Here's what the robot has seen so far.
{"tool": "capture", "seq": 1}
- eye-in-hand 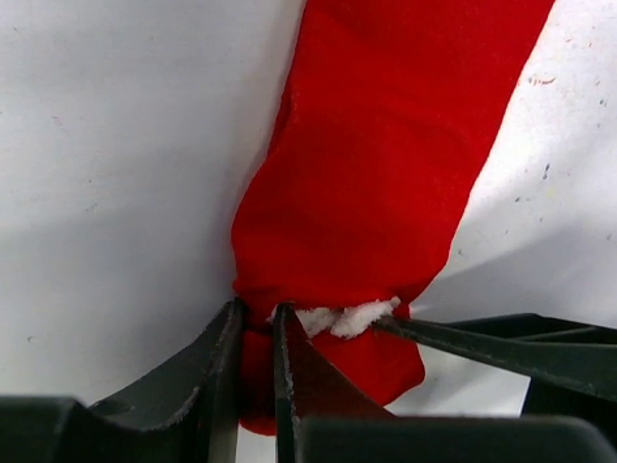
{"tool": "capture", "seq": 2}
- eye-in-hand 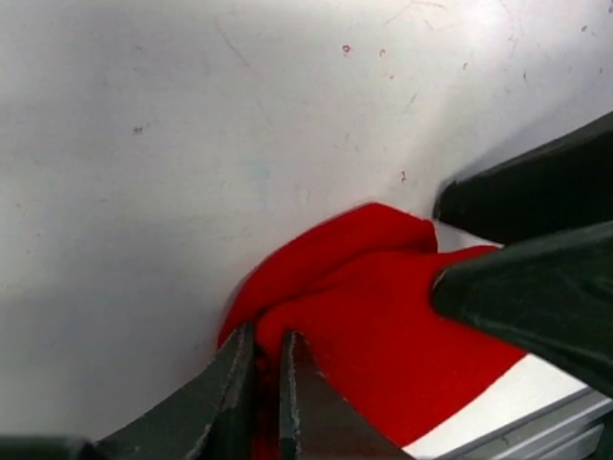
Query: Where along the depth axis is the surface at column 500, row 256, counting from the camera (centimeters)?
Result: 14.4 cm
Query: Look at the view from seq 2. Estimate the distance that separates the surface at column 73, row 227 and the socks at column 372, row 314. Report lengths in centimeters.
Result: 7.9 cm
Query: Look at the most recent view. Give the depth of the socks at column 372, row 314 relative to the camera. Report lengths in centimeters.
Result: 15.6 cm
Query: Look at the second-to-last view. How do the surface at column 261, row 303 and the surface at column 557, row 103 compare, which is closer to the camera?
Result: the surface at column 261, row 303
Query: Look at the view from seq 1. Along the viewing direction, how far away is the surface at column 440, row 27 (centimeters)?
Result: 14.6 cm
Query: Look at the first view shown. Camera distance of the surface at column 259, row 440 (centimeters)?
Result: 18.4 cm
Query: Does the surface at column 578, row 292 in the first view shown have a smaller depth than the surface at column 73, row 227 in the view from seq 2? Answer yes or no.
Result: no
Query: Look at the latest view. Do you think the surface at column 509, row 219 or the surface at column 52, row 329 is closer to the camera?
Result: the surface at column 52, row 329
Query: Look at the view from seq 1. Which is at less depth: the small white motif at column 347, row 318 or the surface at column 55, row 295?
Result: the surface at column 55, row 295
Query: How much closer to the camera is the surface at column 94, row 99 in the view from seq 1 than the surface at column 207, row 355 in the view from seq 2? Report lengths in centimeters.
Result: 4.6 cm
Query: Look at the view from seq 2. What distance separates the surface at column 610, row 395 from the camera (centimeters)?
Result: 14.2 cm
